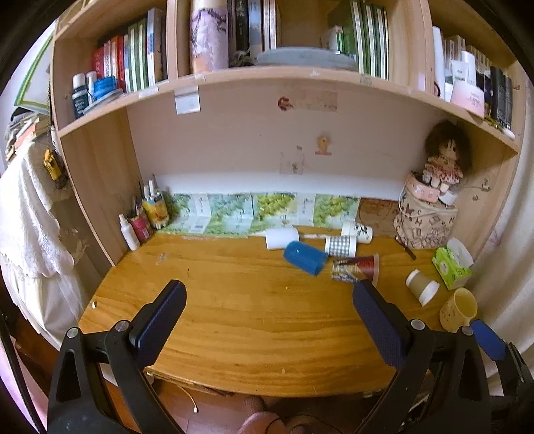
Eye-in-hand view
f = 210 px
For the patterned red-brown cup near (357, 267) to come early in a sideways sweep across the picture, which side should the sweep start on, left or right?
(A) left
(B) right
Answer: (B)
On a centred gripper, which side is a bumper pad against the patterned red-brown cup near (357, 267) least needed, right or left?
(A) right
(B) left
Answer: (B)
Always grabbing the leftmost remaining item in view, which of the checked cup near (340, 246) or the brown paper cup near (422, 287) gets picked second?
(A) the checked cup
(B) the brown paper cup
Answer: (B)
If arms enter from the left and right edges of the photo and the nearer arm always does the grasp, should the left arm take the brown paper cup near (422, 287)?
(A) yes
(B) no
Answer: (B)
